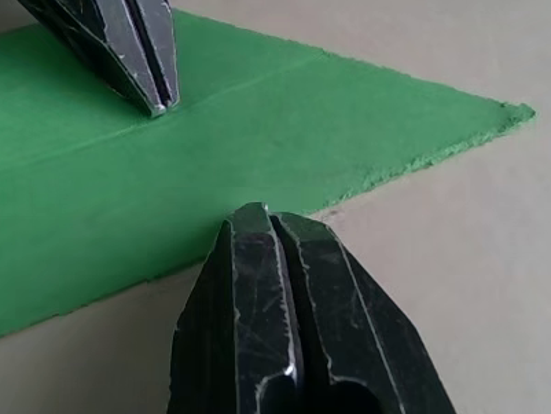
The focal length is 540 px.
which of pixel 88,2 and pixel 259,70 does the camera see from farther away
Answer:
Of pixel 88,2 and pixel 259,70, the more distant from the viewpoint is pixel 259,70.
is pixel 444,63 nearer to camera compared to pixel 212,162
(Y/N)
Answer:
N
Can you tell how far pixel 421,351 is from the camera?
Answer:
Measured from the camera, pixel 421,351 is 67 millimetres away.
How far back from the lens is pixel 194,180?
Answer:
Pixel 194,180 is at a depth of 110 millimetres.
